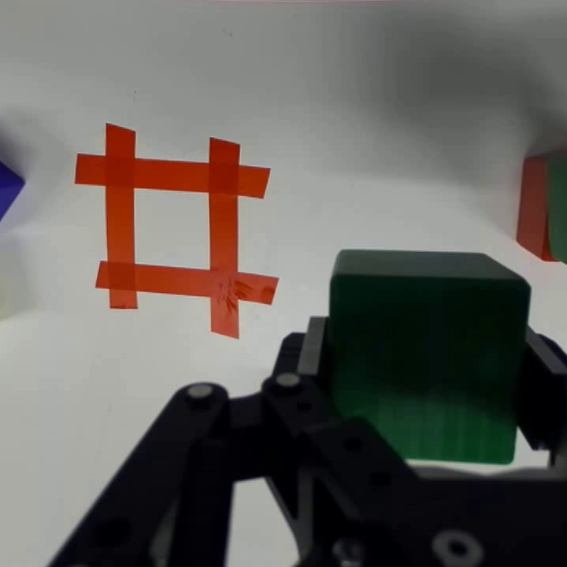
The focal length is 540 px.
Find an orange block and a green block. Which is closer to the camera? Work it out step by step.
Orange block: at (534, 233), depth ≈ 28.4 cm
Green block: at (429, 308), depth ≈ 14.0 cm
Depths: 14.0 < 28.4
Closer to the camera: green block
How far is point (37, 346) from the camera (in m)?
0.366
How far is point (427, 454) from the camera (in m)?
0.149
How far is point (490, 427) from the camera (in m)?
0.145
